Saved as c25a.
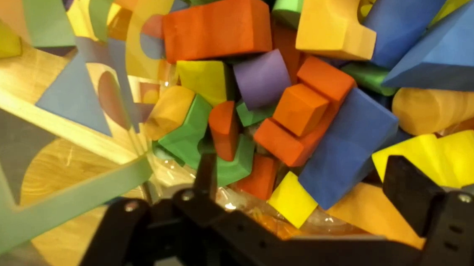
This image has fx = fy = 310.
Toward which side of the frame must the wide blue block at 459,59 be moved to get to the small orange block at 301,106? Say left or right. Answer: Left.
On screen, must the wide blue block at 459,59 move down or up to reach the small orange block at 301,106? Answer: Down.
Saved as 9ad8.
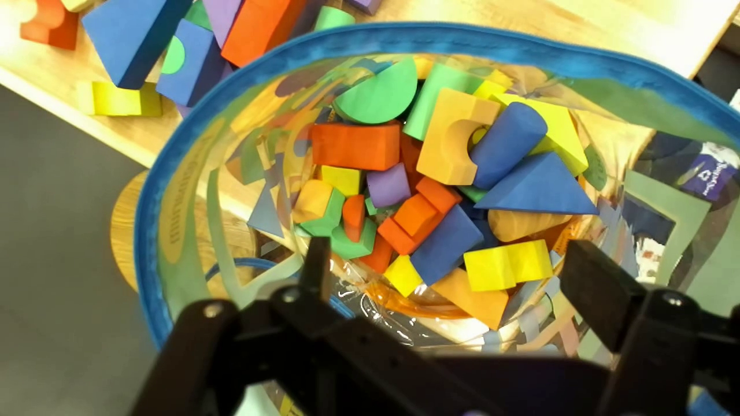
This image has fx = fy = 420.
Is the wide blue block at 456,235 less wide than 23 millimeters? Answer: No.
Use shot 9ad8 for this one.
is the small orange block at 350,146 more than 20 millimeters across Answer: Yes.
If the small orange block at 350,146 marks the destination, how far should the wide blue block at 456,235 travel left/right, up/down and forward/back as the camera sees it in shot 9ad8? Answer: 97 millimeters to the left / 82 millimeters up / 14 millimeters back.
